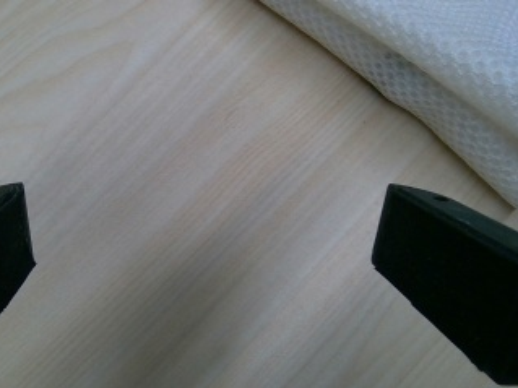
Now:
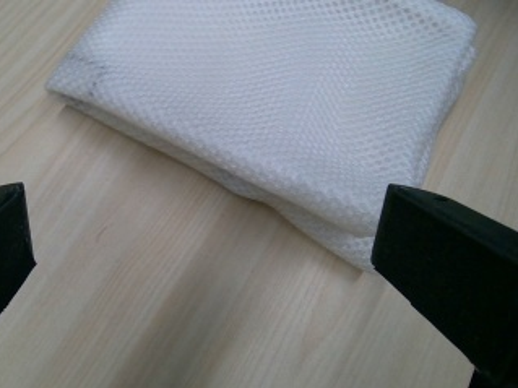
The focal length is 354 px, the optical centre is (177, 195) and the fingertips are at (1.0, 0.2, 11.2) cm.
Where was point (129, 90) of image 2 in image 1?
out of view
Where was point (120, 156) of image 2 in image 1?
[263, 37]
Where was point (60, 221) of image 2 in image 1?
[189, 91]
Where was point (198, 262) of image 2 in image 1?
[332, 165]
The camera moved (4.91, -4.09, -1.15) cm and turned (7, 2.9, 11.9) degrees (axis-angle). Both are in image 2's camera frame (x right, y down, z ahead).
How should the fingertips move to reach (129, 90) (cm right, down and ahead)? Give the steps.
In image 1: out of view, so can't triangulate
Estimated depth ≈ 17.8 cm
Right of the camera = (x − centre x) × depth / focal length = (129 − 177) × 17.8 / 354 = -2.4 cm
Down from the camera = (y − centre y) × depth / focal length = (90 − 195) × 17.8 / 354 = -5.3 cm
Offset = (right, down, depth) − fingertips = (-2.4, -5.3, 17.8) − (1.0, 0.2, 11.2) = (-3.4, -5.5, 6.6) cm
Between the fingers? no
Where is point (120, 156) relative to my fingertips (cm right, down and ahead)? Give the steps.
In image 1: (263, 37)
Lens distortion: small
Corrected for the turn = (263, 37) rotated by (-7, -2.9, -11.9) degrees = (213, 76)
Shift in x = 213 − 120 = 93 px
Pixels from centre = 213 − 177 = 36 px
Depth = (focal length × move right − pixels from centre × move ahead) / shift = (354 × 4.91 − 36 × (-1.15)) / 93 = (1738.14 − (-41.4)) / 93 = 1779.54 / 93 = 19.1 cm
Right of the camera = (x − centre x) × depth / focal length = (120 − 177) × 19.1 / 354 = -3.1 cm
Down from the camera = (y − centre y) × depth / focal length = (156 − 195) × 19.1 / 354 = -2.1 cm
Offset = (right, down, depth) − fingertips = (-3.1, -2.1, 19.1) − (1.0, 0.2, 11.2) = (-4.1, -2.3, 7.9) cm
Between the fingers? no
